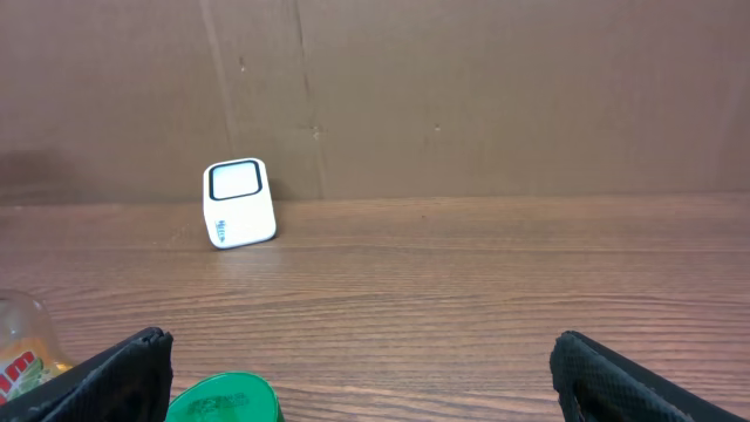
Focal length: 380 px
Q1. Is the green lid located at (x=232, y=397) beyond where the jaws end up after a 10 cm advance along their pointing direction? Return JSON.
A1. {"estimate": false}

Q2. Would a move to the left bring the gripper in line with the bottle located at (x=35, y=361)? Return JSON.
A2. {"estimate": true}

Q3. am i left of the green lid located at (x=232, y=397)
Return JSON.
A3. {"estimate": false}

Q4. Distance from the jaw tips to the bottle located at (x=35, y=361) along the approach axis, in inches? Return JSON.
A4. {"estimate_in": 3.8}

